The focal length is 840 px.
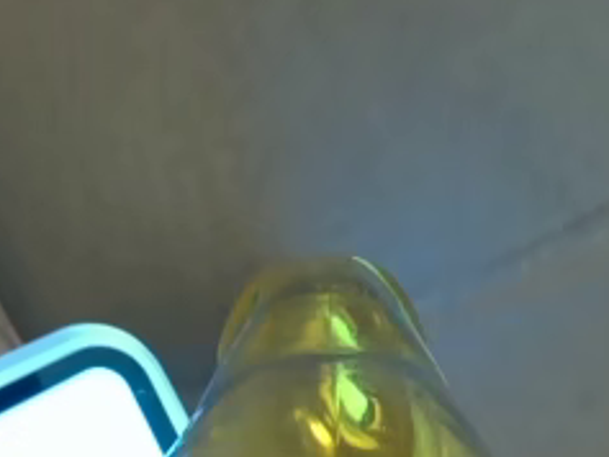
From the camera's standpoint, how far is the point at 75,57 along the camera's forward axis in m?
0.291

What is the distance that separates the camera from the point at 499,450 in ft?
0.840

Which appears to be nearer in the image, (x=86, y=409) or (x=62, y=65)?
(x=86, y=409)

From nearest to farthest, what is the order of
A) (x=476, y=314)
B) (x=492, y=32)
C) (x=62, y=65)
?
(x=492, y=32) → (x=476, y=314) → (x=62, y=65)

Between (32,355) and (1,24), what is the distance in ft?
0.438

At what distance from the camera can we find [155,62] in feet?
0.909

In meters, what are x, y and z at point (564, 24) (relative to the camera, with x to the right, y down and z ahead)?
(0.068, -0.053, 0.216)

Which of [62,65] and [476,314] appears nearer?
[476,314]

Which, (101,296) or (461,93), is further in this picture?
(101,296)

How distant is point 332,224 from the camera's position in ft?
0.860

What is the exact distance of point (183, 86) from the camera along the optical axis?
274 mm

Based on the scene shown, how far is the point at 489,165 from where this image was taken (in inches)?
9.23

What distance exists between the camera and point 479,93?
23.1 centimetres

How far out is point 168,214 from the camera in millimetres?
290

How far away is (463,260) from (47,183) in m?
0.158

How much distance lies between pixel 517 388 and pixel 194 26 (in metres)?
0.151

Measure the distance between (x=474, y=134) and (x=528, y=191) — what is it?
22 mm

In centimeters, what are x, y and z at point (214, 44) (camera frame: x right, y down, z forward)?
(-2.8, -5.8, 26.5)

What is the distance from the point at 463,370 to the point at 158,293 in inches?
4.46

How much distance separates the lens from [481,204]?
9.38 inches

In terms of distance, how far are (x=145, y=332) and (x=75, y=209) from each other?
0.051m

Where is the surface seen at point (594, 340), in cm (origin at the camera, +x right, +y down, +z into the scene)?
(8.3, 3.2, 23.3)

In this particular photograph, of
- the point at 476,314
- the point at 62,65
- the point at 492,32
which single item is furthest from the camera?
the point at 62,65
